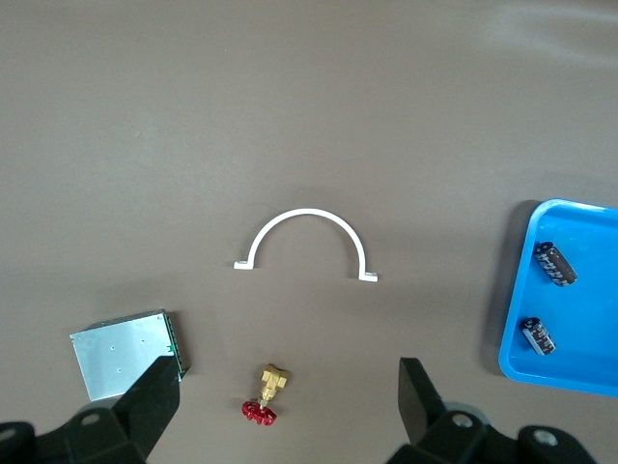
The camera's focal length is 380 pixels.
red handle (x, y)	260,414
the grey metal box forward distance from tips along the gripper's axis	330 millimeters
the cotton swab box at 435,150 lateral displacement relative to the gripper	not in frame
